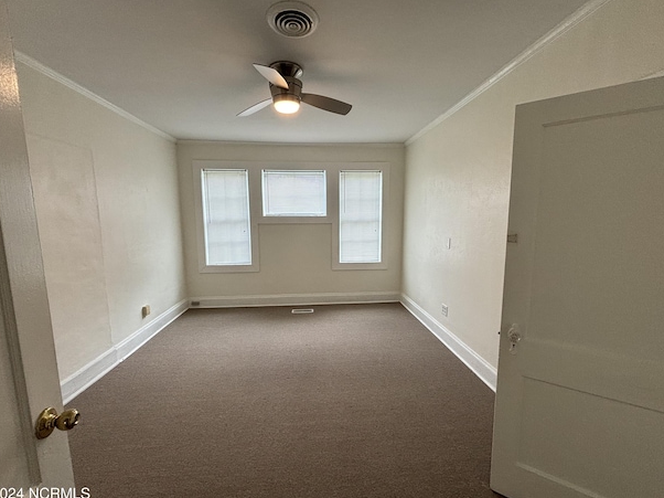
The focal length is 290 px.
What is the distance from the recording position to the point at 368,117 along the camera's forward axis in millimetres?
3281

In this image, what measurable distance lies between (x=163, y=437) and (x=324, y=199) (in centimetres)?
352

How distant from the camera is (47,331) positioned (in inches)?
28.5

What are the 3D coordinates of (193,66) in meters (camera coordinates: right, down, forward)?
(-1.01, -1.33, 2.13)

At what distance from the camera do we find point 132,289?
3195 millimetres

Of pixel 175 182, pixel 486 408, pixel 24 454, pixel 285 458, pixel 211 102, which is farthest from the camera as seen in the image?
pixel 175 182

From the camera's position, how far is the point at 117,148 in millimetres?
2978

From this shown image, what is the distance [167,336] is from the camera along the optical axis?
3532 millimetres

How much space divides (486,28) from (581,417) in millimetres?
2110

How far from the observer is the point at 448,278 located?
3.25 meters

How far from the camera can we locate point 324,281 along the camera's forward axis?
474 cm

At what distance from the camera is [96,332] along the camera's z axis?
2.63 m

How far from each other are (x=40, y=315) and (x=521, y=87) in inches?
110

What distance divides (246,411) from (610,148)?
259 centimetres

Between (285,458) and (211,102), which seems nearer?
(285,458)

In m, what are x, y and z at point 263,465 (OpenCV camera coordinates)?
(-0.41, 1.28, 1.69)

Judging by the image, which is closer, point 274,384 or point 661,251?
point 661,251

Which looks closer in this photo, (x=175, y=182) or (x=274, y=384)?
(x=274, y=384)

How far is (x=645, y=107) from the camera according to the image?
1075 millimetres

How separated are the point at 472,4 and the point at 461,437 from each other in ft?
8.39

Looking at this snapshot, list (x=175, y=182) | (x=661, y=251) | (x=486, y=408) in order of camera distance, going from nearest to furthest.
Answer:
(x=661, y=251) → (x=486, y=408) → (x=175, y=182)

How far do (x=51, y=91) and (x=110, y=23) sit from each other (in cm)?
104

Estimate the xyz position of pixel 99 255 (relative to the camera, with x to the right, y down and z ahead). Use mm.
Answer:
(-2160, 64, 2687)
